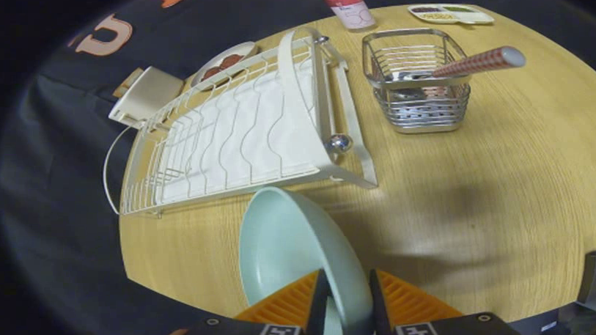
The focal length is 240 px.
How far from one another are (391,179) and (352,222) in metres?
0.064

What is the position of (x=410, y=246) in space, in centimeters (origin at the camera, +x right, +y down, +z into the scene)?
(10.1, 8.2, 19.0)

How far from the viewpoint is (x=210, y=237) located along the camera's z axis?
1.077ft

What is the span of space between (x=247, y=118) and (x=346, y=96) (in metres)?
0.165

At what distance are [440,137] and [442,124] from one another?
0.82 inches

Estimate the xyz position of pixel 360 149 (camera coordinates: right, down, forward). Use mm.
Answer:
(66, -22, 250)

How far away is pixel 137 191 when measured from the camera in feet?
1.692

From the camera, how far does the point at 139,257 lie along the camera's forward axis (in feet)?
1.478

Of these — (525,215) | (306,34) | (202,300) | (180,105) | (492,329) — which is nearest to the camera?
(492,329)

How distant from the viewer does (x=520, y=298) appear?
10.8cm

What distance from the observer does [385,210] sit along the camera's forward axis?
21.7 cm

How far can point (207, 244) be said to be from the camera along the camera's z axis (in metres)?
0.327

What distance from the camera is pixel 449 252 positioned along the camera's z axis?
168 mm

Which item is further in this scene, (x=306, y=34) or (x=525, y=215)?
(x=306, y=34)

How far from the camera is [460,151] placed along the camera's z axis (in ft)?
0.654

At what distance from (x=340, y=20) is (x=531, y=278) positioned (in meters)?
0.539

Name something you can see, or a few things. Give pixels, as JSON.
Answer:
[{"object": "bottle", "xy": [348, 4]}]

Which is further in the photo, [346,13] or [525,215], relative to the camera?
[346,13]
